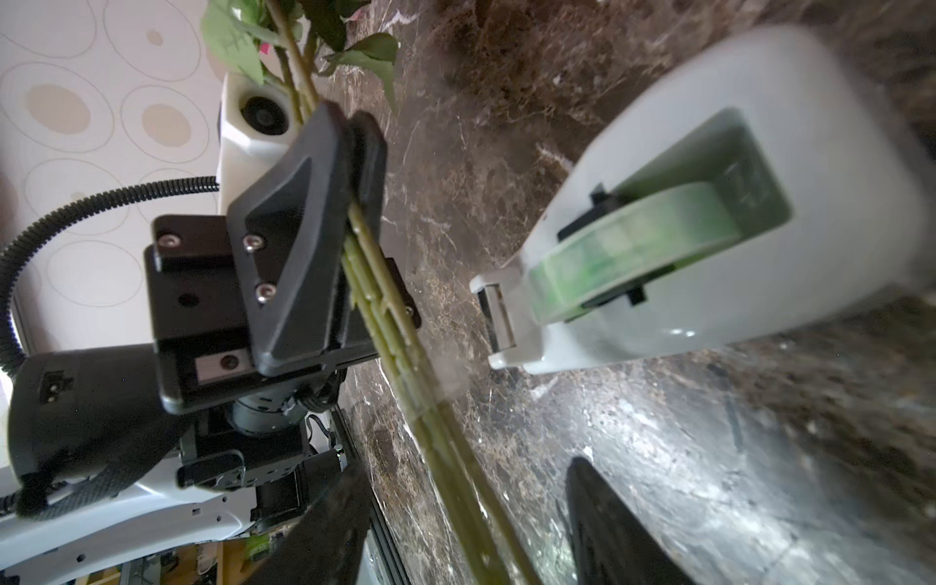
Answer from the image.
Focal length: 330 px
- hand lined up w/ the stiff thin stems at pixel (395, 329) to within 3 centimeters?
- No.
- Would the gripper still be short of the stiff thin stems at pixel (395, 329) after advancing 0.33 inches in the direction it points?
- Yes.
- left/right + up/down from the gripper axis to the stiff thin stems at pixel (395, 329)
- Left: 2.2 centimeters, up: 3.4 centimeters.
